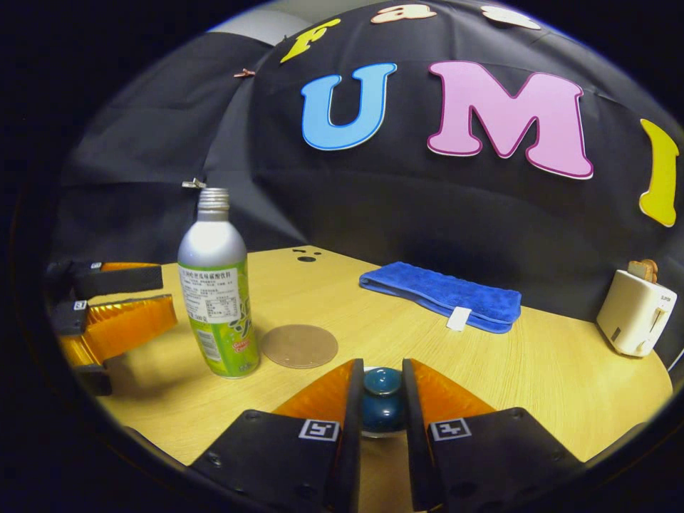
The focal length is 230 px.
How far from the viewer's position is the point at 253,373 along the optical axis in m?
0.20

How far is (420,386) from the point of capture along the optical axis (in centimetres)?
9.8

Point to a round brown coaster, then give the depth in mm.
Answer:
(299, 345), 261 mm

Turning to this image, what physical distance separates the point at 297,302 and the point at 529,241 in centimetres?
50.9

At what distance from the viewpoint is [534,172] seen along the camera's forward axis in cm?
32.1

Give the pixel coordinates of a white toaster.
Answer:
(637,313)

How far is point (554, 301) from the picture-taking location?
13.89 inches

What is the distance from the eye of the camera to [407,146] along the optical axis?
1.674 ft

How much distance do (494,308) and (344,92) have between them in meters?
0.82

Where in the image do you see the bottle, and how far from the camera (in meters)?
(218, 306), 0.165 meters

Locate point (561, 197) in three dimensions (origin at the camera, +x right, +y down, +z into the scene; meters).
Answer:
(0.442, -0.150, 0.291)

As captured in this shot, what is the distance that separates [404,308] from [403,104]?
58.7 cm

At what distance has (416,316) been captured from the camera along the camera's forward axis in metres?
0.38

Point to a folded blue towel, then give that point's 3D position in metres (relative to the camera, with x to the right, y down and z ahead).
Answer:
(444, 299), at (0.202, 0.098, 0.412)

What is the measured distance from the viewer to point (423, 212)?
0.54 m

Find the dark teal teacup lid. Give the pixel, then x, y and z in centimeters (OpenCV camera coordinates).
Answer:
(382, 388), at (1.9, 8.2, 10.4)

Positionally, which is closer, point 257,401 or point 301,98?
point 257,401

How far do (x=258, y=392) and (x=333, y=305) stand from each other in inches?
9.86

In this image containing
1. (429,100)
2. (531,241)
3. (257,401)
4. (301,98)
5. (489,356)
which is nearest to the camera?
(257,401)

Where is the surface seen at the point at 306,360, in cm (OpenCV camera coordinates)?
(-4.5, 13.2, 23.3)

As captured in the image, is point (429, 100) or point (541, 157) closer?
point (541, 157)

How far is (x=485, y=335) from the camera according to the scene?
12.01 inches
